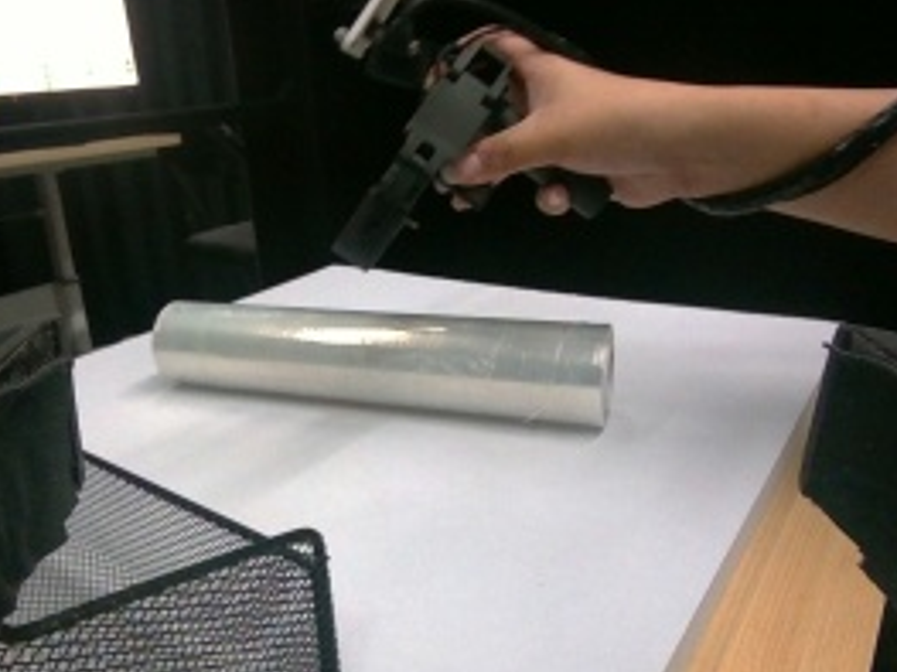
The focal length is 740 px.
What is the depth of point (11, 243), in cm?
215.6
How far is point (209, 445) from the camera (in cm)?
44.5
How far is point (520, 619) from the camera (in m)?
0.28
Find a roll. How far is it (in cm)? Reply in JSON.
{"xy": [496, 366], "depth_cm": 42.4}
